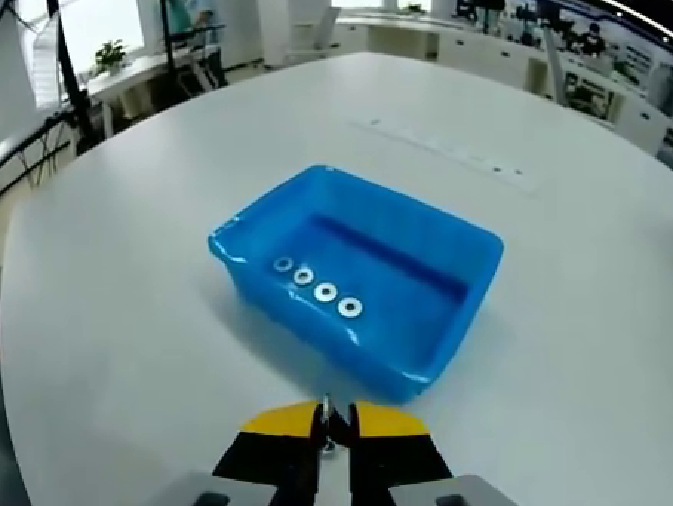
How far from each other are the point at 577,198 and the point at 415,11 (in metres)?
5.154

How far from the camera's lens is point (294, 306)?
18.2cm

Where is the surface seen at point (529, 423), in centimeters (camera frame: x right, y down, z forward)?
(12.5, 11.1, 15.3)

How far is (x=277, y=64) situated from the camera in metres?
3.502

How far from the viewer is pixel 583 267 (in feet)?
0.787

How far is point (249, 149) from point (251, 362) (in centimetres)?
31.3

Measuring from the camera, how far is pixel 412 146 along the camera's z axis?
40.0cm

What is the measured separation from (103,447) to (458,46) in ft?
9.057

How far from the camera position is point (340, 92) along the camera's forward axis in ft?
1.893

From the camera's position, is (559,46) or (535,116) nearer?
(535,116)

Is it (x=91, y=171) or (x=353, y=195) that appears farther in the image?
(x=91, y=171)

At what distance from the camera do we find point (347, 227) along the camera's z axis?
0.272 metres

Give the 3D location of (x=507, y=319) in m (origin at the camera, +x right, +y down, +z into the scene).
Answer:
(0.131, 0.051, 0.210)

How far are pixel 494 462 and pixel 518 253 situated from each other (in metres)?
0.187

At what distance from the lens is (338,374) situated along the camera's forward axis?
0.190 meters

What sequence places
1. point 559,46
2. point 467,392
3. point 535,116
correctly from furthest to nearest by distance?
point 559,46
point 535,116
point 467,392

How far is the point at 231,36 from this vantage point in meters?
3.442

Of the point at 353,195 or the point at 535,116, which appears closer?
the point at 353,195

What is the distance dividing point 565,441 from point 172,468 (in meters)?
0.252

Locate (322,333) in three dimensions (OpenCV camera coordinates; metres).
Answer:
(-0.008, 0.047, 0.179)

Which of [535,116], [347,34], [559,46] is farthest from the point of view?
[559,46]

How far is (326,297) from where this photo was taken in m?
0.226

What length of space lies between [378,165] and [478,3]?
5.018m
